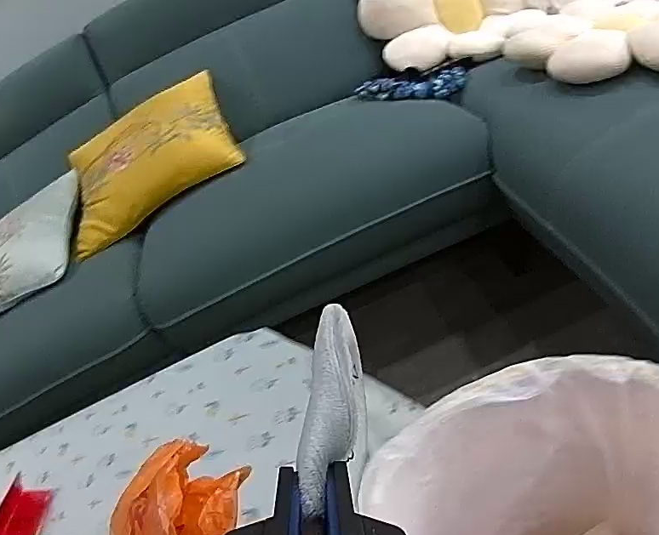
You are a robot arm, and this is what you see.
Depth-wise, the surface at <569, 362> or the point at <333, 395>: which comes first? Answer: the point at <333, 395>
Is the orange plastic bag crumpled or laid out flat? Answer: The orange plastic bag is crumpled.
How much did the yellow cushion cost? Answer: I can't tell its price from the photo.
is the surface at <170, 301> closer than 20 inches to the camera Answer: no
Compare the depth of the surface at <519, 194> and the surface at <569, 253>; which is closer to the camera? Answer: the surface at <569, 253>
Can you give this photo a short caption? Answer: Gripper holding grey fabric in a living room
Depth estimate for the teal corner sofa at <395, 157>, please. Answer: 36.4 inches
